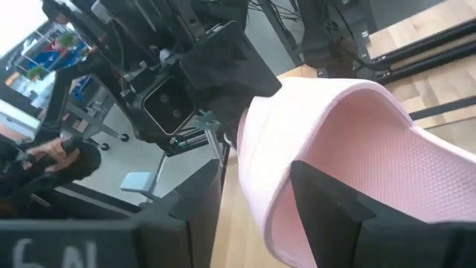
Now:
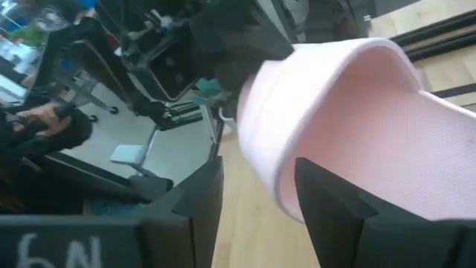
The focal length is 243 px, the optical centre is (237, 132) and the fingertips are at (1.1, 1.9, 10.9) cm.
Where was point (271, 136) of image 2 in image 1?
[268, 170]
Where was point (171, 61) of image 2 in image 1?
[166, 98]
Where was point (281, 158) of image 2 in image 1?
[277, 191]
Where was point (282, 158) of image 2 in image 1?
[278, 190]
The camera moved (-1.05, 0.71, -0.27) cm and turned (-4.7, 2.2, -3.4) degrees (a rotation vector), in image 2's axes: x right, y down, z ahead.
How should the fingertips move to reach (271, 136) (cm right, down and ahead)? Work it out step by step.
In image 1: (268, 170)
Lens distortion: small
With the camera's turn undone = (268, 170) rotated by (4.7, -2.2, 3.4) degrees = (257, 151)
Shift in y = 151 - 136 = 15 px
Pixels from centre = 151 - 132 = 19 px
Depth = (focal length * move down - pixels from centre * move ahead) / shift = (243 * 0.71 - 19 * (-0.27)) / 15 = (172.53 - (-5.13)) / 15 = 177.66 / 15 = 11.8 cm
Right of the camera = (x - centre x) * depth / focal length = (271 - 237) * 11.8 / 243 = 1.7 cm
Down from the camera = (y - centre y) * depth / focal length = (136 - 132) * 11.8 / 243 = 0.2 cm
From the fingertips = (right, down, depth) - fingertips = (1.7, 0.2, 11.8) - (1.1, 1.9, 10.9) = (0.6, -1.7, 0.9) cm
Between the fingers? no
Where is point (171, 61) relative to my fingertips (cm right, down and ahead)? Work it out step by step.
In image 1: (166, 98)
Lens distortion: small
With the camera's turn undone = (166, 98) rotated by (4.7, -2.2, 3.4) degrees = (157, 72)
Shift in x = 157 - 171 = -14 px
Pixels from centre = 157 - 237 = -80 px
Depth = (focal length * move right - pixels from centre * move ahead) / shift = (243 * (-1.05) - (-80) * (-0.27)) / (-14) = (-255.15 - 21.6) / (-14) = -276.75 / (-14) = 19.8 cm
Right of the camera = (x - centre x) * depth / focal length = (171 - 237) * 19.8 / 243 = -5.4 cm
Down from the camera = (y - centre y) * depth / focal length = (61 - 132) * 19.8 / 243 = -5.8 cm
From the fingertips = (right, down, depth) - fingertips = (-5.4, -5.8, 19.8) - (1.1, 1.9, 10.9) = (-6.5, -7.7, 8.9) cm
Between the fingers? no
